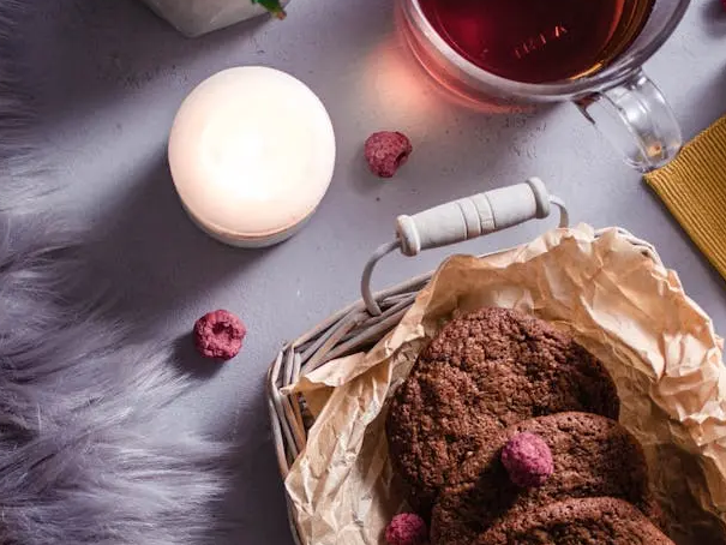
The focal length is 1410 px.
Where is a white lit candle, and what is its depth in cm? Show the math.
Location: (251, 155)
Edges: (241, 247), (259, 67)
Size in the image = √((259 − 241)² + (247 − 67)²) = 181 px
Real size ≈ 7.4 cm
Distance from the camera = focal length × real size ÷ size in the image = 1410 × 7.4 ÷ 181 = 57.6 cm
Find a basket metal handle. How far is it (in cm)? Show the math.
Location: (463, 223)
Edges: (363, 267), (547, 191)
Size in the image = √((547 − 363)² + (267 − 191)²) = 199 px
Real size ≈ 7.7 cm
Distance from the camera = focal length × real size ÷ size in the image = 1410 × 7.7 ÷ 199 = 54.6 cm
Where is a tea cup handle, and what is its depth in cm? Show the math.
Location: (635, 121)
Edges: (594, 91), (673, 156)
Size in the image = √((673 − 594)² + (156 − 91)²) = 102 px
Real size ≈ 4.0 cm
Distance from the camera = focal length × real size ÷ size in the image = 1410 × 4.0 ÷ 102 = 55.3 cm
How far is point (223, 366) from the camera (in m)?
0.62
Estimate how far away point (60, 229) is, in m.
0.60
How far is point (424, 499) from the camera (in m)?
0.56
